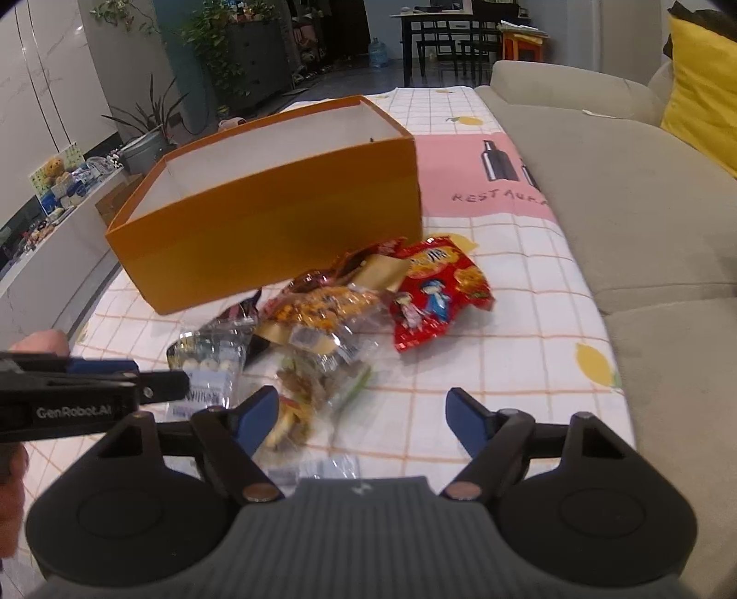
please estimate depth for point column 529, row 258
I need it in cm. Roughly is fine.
About 30 cm.
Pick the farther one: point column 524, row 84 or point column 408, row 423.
Point column 524, row 84.
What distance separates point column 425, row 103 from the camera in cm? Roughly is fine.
About 72 cm.
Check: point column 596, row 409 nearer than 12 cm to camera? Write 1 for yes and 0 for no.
0
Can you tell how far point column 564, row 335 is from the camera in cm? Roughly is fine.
About 24 cm.
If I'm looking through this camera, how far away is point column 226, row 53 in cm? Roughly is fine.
About 212 cm.
